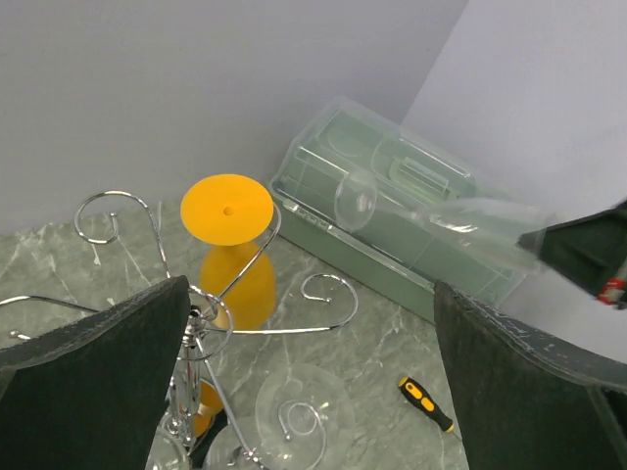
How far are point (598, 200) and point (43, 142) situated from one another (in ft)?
2.679

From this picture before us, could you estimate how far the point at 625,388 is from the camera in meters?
0.054

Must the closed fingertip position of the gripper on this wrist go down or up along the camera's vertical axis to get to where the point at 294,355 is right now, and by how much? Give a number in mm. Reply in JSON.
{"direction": "down", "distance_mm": 169}

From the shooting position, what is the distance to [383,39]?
728mm

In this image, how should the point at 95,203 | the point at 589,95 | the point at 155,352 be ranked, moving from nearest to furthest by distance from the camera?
the point at 155,352
the point at 589,95
the point at 95,203

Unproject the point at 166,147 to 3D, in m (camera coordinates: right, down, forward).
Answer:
(-0.235, -0.140, 0.682)

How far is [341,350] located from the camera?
2.244 ft

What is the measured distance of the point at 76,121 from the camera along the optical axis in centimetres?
57.7

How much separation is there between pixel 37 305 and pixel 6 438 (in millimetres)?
629

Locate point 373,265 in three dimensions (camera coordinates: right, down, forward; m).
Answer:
(0.100, 0.051, 0.700)

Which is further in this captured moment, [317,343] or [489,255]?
[317,343]

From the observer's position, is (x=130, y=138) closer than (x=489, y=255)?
No

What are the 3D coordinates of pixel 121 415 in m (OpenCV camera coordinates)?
(-0.047, 0.044, 0.104)

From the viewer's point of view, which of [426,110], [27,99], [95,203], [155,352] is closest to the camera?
[155,352]

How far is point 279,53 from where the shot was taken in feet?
2.126

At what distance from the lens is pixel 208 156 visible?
0.741 metres

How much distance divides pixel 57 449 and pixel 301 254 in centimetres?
70.0

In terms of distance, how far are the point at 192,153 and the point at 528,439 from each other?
27.94 inches

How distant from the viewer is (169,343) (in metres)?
0.135

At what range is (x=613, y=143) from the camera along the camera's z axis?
0.609m

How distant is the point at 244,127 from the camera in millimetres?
731

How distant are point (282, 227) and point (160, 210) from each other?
21.7cm

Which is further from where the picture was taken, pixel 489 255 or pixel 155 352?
pixel 489 255

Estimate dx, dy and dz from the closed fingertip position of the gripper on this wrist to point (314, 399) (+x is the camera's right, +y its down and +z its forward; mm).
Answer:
(2, 93, 135)

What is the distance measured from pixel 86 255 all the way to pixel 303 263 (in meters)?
0.349

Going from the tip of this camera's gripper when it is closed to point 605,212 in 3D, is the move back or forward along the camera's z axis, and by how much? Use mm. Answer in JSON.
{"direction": "forward", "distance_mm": 153}

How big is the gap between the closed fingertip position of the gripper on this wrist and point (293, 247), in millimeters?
634
